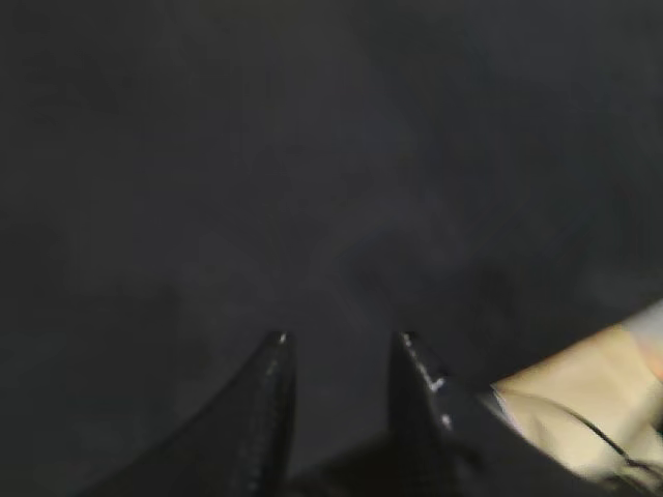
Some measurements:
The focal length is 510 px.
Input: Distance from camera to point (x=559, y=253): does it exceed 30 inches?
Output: No
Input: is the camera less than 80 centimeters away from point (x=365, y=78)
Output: Yes
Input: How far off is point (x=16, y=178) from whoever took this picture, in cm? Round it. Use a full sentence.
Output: The range from the camera to point (x=16, y=178) is 31 centimeters.
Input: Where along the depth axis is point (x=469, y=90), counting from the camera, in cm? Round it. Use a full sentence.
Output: Relative to the camera, point (x=469, y=90) sits at a depth of 40 centimeters.
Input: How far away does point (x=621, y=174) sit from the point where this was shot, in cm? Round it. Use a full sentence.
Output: Point (x=621, y=174) is at a depth of 41 centimeters.
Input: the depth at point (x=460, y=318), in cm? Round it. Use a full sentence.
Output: The z-distance from the camera to point (x=460, y=318) is 35 centimeters.
